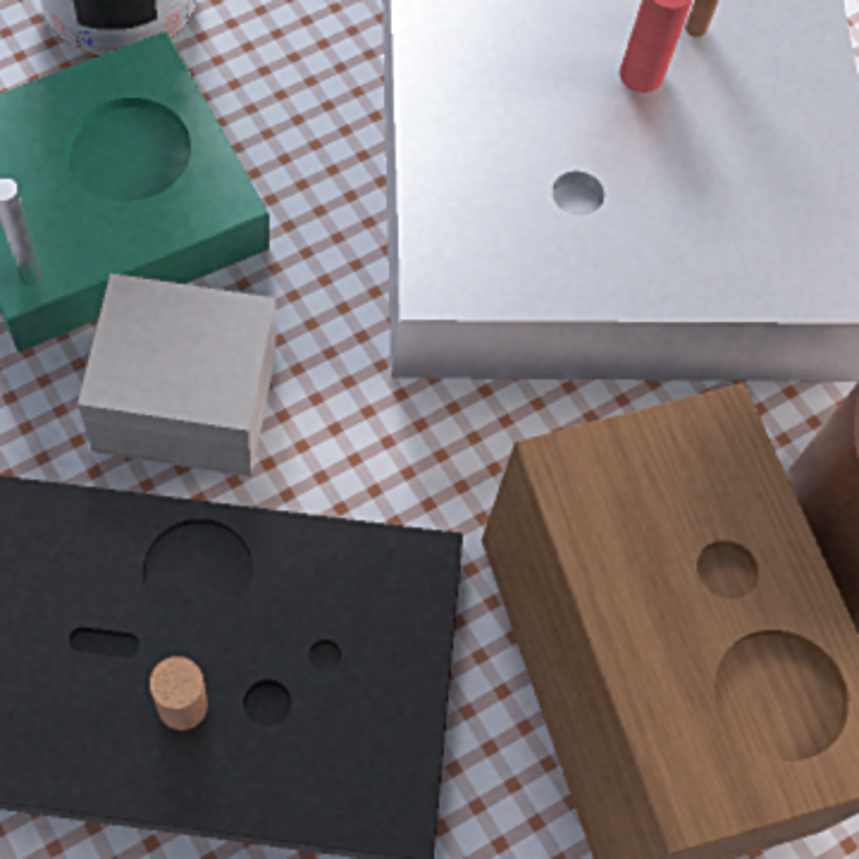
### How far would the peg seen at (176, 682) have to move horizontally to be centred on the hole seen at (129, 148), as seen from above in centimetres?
17.2 cm

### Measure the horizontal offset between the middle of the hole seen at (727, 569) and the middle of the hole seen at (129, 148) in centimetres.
21.6 cm

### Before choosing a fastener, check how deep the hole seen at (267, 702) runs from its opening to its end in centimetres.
0.7 cm

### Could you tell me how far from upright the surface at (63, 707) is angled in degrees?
90°

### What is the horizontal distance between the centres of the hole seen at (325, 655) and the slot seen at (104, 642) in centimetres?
6.0 cm

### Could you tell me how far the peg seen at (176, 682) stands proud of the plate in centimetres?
2.3 cm

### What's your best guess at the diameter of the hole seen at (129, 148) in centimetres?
3.8 cm

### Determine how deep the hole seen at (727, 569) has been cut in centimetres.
0.4 cm

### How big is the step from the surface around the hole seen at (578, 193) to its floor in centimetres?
0.6 cm

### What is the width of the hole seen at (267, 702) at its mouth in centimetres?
1.3 cm

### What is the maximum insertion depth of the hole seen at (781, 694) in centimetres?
0.4 cm

